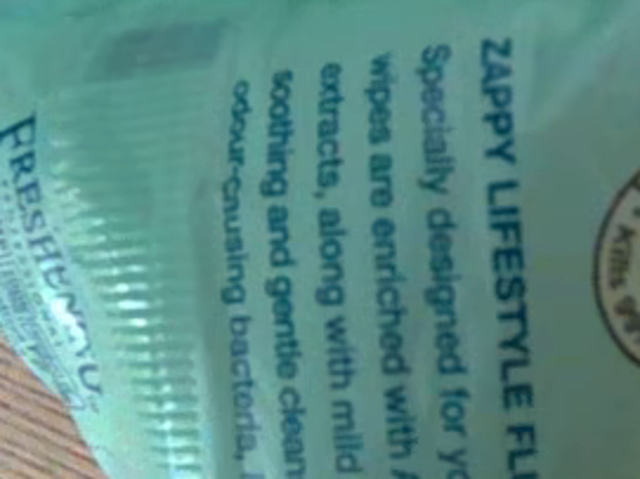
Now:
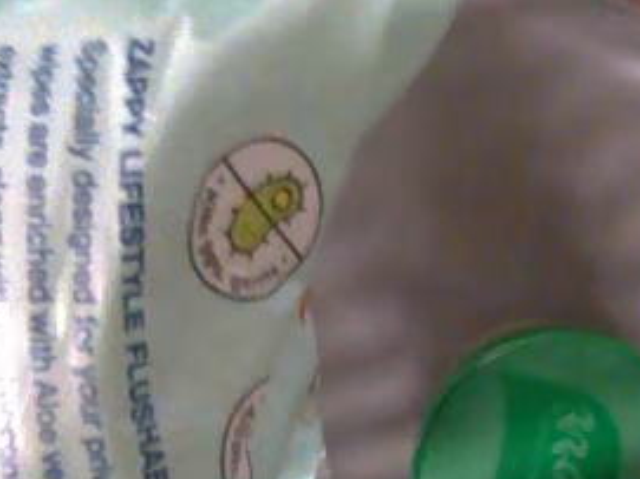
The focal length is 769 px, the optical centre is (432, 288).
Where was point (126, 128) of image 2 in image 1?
moved
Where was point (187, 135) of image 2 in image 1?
moved
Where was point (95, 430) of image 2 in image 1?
moved
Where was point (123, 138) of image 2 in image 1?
moved
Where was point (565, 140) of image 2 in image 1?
out of view
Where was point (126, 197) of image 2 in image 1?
moved
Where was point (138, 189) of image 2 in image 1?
moved
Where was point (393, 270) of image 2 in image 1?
out of view
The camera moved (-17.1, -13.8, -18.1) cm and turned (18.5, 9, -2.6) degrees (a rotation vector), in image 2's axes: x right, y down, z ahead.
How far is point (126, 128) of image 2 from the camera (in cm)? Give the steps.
In image 1: it moved, so can't triangulate
Depth by eye ≈ 6.5 cm
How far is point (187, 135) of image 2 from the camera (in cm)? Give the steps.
In image 1: it moved, so can't triangulate
Depth by eye ≈ 6.7 cm
